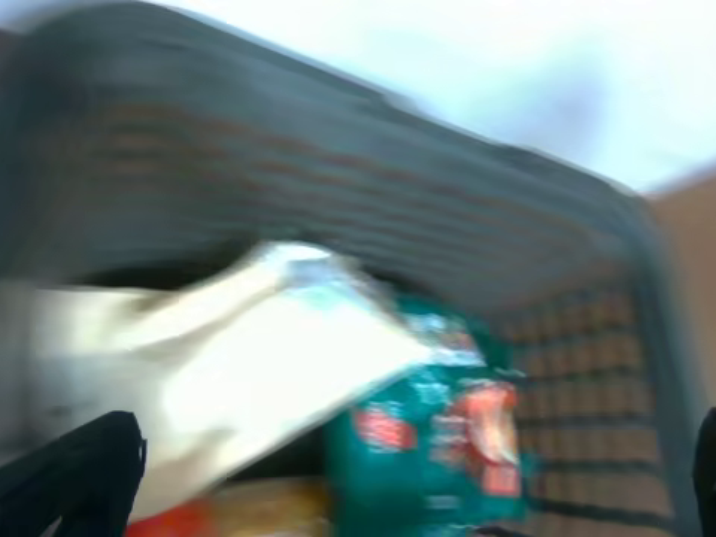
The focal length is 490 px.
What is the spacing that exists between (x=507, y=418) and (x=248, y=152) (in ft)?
0.837

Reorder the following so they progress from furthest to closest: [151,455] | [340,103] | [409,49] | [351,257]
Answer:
[409,49], [351,257], [151,455], [340,103]

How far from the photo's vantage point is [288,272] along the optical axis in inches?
12.76

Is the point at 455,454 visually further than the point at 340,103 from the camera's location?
Yes

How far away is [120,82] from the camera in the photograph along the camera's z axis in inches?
8.15

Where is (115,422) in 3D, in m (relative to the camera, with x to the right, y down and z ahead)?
(-0.045, 0.028, 0.090)

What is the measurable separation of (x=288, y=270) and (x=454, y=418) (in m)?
0.158

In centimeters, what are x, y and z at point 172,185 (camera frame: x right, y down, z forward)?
(-10.7, -4.8, 28.3)

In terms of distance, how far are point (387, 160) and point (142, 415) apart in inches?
8.40

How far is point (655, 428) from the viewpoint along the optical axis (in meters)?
0.349

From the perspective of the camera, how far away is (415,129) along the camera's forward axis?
0.850ft

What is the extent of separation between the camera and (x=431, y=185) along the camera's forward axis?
12.17 inches

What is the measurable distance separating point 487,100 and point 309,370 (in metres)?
0.464

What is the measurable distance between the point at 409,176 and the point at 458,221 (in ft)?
0.249

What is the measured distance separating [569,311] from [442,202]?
17.5 centimetres

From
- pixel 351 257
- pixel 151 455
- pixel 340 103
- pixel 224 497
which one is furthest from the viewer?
pixel 351 257

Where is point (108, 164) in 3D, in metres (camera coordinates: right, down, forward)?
(-0.128, -0.053, 0.252)

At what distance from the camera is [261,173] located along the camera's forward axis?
0.284m

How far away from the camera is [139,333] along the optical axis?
315mm

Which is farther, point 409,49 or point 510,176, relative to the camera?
point 409,49

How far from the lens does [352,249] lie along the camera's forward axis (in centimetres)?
38.6

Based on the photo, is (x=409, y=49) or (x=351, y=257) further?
(x=409, y=49)

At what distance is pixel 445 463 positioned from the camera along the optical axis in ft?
1.110
